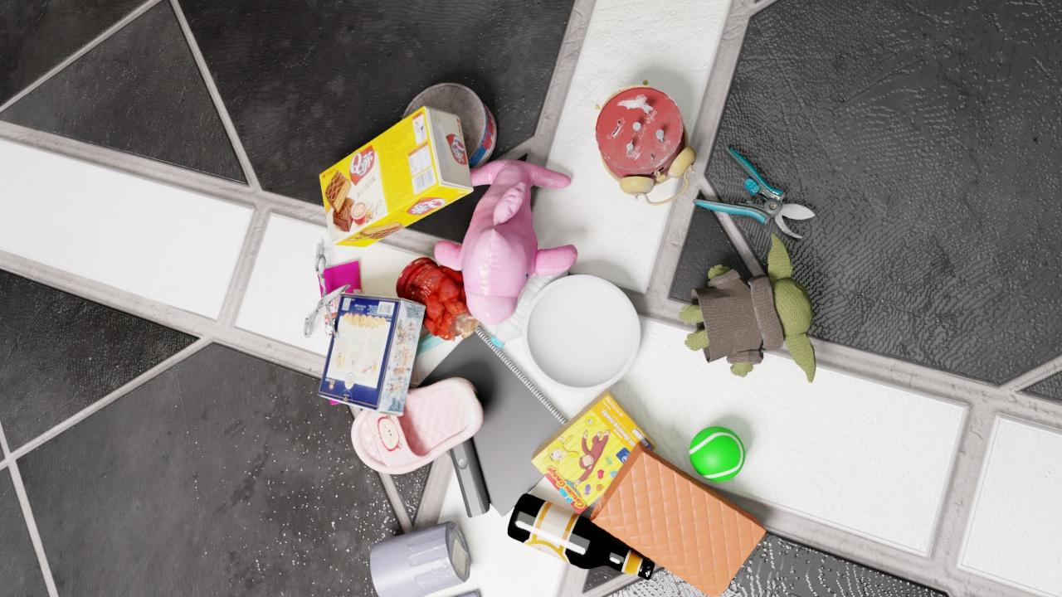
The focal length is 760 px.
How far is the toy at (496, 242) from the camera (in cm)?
95.1
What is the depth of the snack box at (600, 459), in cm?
94.9
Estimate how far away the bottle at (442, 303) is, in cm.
101.5
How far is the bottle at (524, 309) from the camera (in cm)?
100.6
